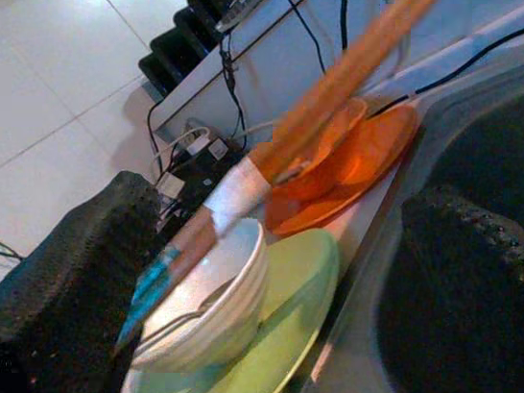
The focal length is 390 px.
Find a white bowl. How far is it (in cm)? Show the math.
Location: (213, 338)
Endpoints: (161, 371), (266, 257)
Span in pixels = sqrt((266 - 161)**2 + (371 - 257)**2) = 155 px
True span ~ 10.7 cm
Distance from the camera = focal length * true span / span in pixels = 390 * 10.7 / 155 = 26.9 cm
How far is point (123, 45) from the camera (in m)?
0.943
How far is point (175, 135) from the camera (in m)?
0.920
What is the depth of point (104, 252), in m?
0.072
